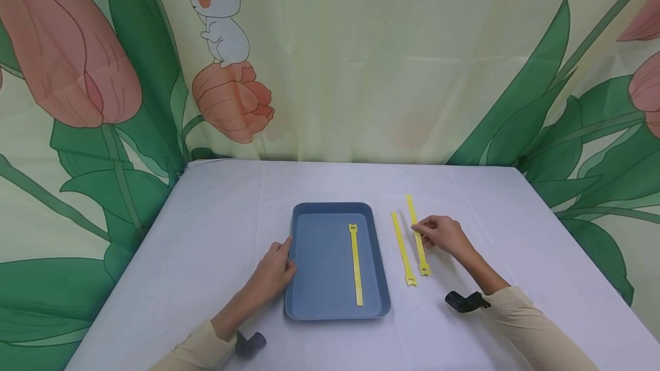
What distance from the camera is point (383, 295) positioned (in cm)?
46.7

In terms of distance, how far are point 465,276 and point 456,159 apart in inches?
16.66

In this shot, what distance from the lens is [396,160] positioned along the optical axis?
30.15 inches

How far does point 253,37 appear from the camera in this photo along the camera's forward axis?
50.3cm

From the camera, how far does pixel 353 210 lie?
585mm

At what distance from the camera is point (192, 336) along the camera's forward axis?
13.43 inches

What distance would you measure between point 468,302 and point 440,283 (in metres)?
0.082

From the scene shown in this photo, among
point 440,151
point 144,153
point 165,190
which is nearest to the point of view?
point 144,153

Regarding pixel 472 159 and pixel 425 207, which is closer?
pixel 425 207

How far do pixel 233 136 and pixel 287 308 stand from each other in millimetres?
509

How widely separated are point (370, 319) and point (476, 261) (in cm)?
22.2

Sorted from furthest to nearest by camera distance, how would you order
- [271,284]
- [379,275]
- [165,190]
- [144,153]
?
[165,190] > [144,153] > [379,275] > [271,284]

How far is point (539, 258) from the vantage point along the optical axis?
0.542 metres

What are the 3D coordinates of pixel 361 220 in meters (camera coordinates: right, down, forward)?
(0.085, 0.095, 0.590)

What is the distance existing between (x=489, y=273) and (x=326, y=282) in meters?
0.286

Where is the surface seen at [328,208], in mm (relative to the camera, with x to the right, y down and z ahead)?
(3, 62, 582)

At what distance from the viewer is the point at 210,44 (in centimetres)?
50.2

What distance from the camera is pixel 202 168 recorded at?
0.721m

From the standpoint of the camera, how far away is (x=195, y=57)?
65.5 cm

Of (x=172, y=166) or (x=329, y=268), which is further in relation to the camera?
(x=172, y=166)

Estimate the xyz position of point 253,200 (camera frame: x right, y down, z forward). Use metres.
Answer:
(-0.191, 0.043, 0.629)

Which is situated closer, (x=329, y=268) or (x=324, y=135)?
(x=329, y=268)

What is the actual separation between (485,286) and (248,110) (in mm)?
685
